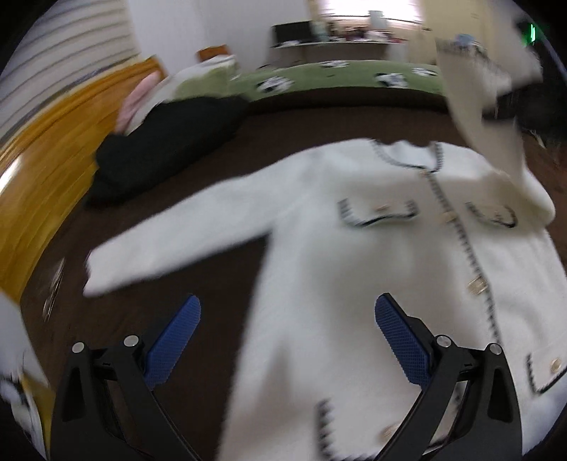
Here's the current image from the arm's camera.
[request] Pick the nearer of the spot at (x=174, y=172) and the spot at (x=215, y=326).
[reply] The spot at (x=215, y=326)
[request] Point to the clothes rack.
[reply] The camera can't see the clothes rack from here.
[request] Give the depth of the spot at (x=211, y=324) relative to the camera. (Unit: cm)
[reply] 21.1 cm
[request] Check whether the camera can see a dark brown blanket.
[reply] Yep
